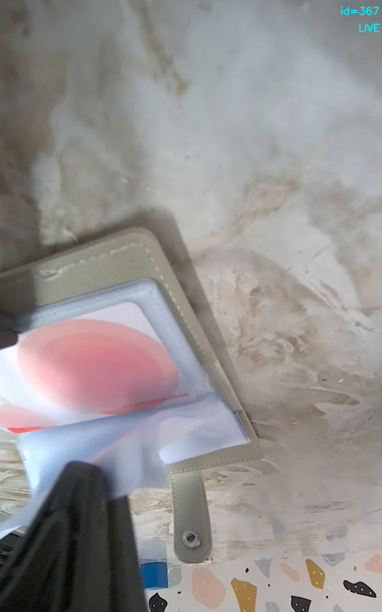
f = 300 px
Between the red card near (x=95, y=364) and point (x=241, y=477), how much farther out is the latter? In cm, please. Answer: About 11.1 cm.
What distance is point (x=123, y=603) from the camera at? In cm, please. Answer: The camera is 6.5 cm from point (x=123, y=603).
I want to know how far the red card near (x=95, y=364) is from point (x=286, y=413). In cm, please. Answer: My estimate is 10.3 cm.
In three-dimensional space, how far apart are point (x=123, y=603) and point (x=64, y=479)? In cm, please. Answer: Approximately 3.3 cm.
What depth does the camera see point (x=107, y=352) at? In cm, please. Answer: Roughly 10.2 cm from the viewpoint.
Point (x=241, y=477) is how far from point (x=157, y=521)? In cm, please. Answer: Estimated: 12.4 cm.
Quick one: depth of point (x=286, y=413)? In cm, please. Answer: 15.9 cm.
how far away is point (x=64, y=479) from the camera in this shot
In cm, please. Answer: The camera is 8.3 cm from point (x=64, y=479).
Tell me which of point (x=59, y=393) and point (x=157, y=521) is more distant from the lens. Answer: Point (x=157, y=521) is the more distant one.
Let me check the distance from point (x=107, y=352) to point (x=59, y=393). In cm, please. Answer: Somewhere around 3.1 cm.
